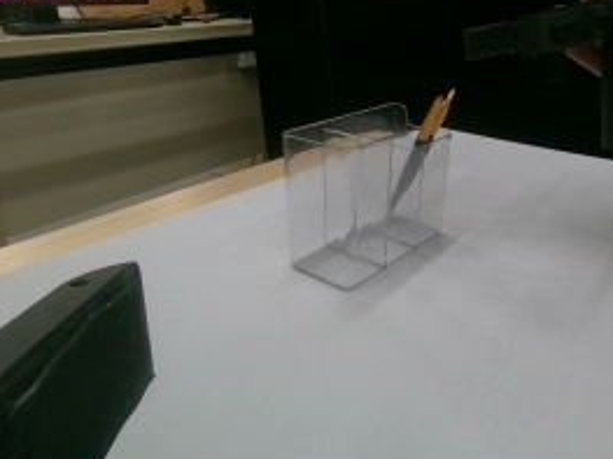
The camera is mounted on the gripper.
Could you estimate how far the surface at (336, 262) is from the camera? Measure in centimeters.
Judging by eye, the surface at (336, 262) is 34.8 cm from the camera.
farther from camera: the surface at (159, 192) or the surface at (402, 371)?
Checking the surface at (159, 192) against the surface at (402, 371), the farther from the camera turns out to be the surface at (159, 192).
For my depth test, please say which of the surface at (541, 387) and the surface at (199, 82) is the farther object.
Comparing the surface at (541, 387) with the surface at (199, 82), the object at greater depth is the surface at (199, 82).
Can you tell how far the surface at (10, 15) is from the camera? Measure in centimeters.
The surface at (10, 15) lies at roughly 171.6 cm from the camera.
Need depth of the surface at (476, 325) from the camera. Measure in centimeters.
The range from the camera to the surface at (476, 325) is 30.5 cm.
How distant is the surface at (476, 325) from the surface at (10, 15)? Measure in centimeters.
Between the surface at (10, 15) and the surface at (476, 325), the distance is 191.5 cm.
